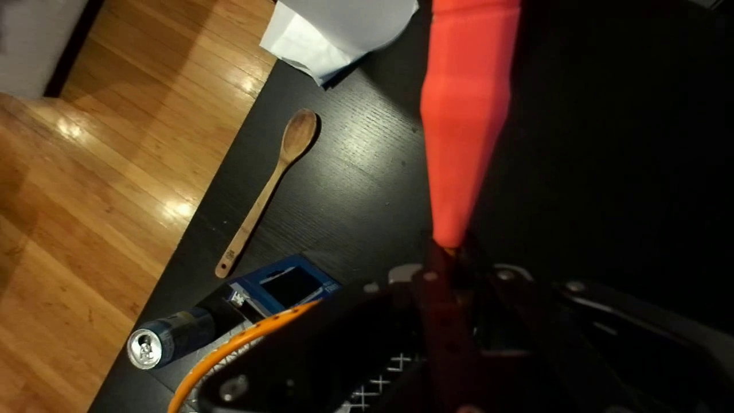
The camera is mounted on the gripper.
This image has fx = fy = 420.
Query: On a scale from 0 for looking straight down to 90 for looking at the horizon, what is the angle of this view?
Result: 13 deg
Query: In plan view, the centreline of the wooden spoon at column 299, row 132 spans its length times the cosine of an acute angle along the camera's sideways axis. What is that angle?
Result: 61 deg
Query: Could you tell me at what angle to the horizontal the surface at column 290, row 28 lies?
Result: 12 deg
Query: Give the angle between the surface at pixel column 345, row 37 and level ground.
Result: 72 deg
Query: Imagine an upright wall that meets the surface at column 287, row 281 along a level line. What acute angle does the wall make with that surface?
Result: 10 deg
